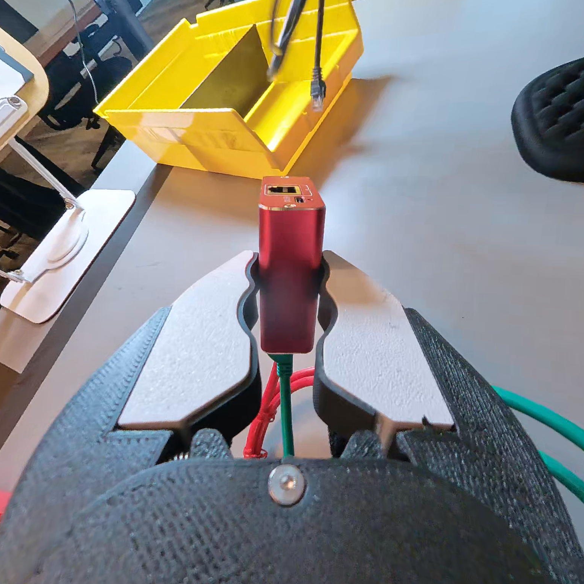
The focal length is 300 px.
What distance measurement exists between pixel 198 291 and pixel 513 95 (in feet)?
1.148

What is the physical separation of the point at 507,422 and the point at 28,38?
2.864 m

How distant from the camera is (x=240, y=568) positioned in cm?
4.3

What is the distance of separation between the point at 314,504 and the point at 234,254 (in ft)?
0.954

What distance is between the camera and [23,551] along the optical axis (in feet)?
0.155

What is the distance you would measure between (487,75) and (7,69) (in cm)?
53.3

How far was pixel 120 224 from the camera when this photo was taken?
0.436 meters

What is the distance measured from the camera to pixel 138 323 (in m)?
0.327

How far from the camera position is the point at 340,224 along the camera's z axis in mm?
287

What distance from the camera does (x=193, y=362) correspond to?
0.077 meters

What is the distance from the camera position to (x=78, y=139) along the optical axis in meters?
2.811

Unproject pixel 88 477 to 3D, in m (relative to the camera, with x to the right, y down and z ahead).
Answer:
(-0.036, 0.032, 0.055)

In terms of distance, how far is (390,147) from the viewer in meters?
0.307

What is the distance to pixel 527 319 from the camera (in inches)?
7.76

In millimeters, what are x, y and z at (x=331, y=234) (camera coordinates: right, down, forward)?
(37, -56, 285)

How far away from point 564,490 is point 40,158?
219.5cm

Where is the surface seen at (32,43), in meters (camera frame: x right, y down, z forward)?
(-1.439, -1.382, 1.590)

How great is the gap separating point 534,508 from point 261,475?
46mm
